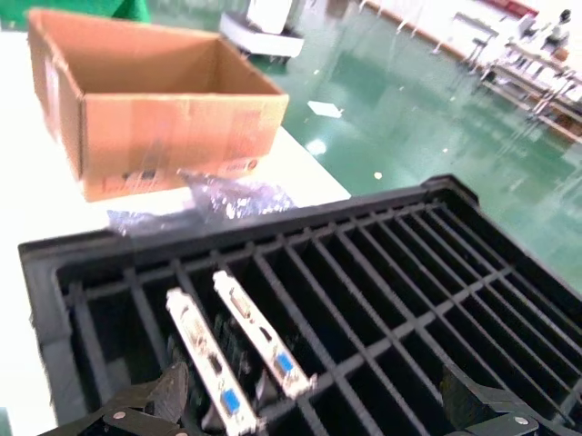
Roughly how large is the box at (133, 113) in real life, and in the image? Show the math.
True size ≈ 36.1 cm
Edges: (40, 100), (275, 134)
Apparent size = sqrt((275 - 40)^2 + (134 - 100)^2) = 237 px
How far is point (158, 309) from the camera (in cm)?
29.7
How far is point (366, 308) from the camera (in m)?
0.347
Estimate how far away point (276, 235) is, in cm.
37.4
